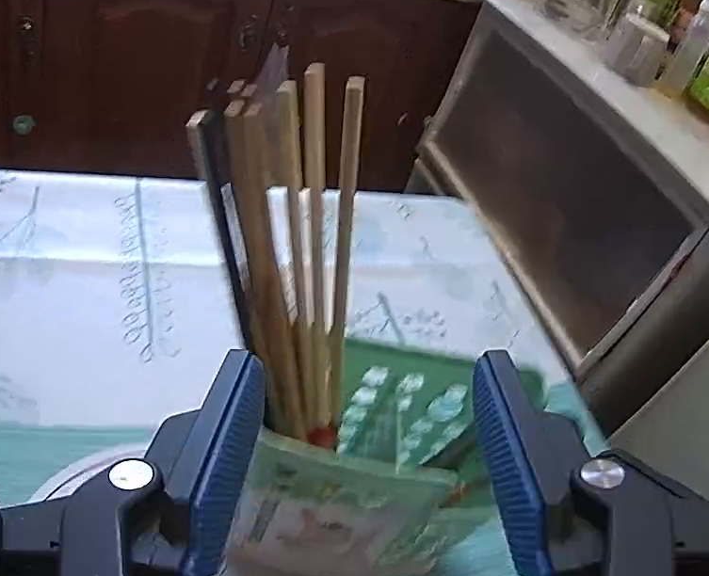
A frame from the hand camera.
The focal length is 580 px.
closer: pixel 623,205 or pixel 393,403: Pixel 393,403
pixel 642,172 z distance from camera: 65.2 cm
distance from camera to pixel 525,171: 84.9 cm
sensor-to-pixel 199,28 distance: 80.2 cm
